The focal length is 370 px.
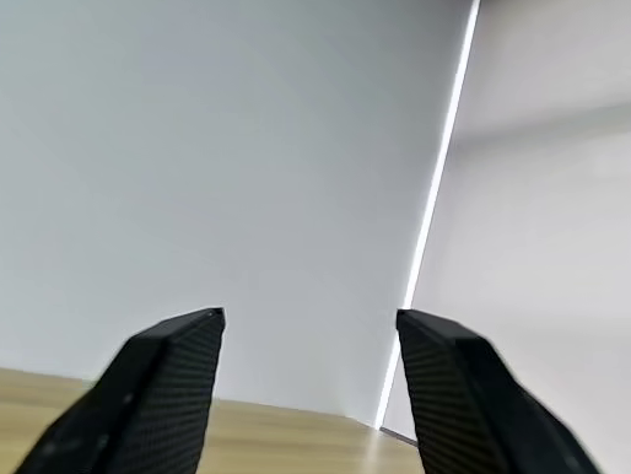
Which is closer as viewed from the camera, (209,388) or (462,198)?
(209,388)

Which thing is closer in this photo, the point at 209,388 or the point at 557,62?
the point at 209,388

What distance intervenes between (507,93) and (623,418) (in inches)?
28.41

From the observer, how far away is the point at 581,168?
79.7cm

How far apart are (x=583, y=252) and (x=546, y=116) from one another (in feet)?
1.034

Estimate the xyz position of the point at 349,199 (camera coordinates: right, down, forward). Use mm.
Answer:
(78, -85, 879)

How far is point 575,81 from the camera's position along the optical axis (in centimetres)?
84.6

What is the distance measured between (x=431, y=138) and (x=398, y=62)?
0.204m

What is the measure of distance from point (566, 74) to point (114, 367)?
1.051m

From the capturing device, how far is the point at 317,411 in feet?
2.730

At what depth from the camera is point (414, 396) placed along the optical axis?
0.086m

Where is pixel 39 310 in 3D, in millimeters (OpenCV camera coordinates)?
(-412, 109, 535)

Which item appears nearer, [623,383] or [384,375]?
[623,383]

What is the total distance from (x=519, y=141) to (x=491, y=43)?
0.285m

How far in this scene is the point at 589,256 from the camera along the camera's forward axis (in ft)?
2.442

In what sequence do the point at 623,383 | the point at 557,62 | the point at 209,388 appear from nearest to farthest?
the point at 209,388 < the point at 623,383 < the point at 557,62

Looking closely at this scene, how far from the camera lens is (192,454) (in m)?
0.076

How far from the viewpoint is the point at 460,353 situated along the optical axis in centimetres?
6.7

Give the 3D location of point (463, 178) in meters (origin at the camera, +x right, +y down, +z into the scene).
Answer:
(0.369, -0.143, 0.964)

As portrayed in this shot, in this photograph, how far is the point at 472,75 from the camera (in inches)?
40.05

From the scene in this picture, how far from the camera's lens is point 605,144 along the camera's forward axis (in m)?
0.779

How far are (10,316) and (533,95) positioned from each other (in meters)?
1.095

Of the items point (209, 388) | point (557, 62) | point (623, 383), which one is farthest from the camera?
point (557, 62)
